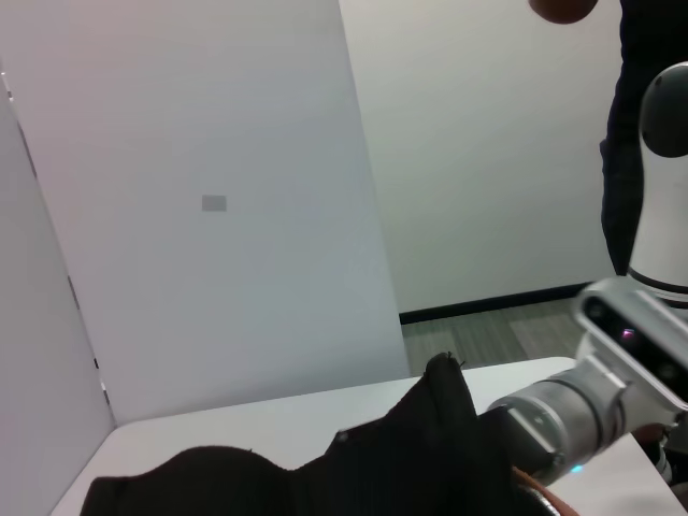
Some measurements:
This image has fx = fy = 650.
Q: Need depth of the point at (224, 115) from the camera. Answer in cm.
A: 77.7 cm
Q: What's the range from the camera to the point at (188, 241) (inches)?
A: 32.0 in
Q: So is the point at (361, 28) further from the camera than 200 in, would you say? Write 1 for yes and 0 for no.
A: 0
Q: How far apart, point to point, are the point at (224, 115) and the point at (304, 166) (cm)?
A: 11.2 cm
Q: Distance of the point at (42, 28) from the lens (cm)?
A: 74.6 cm
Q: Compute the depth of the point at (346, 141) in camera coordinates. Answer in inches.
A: 31.1 in
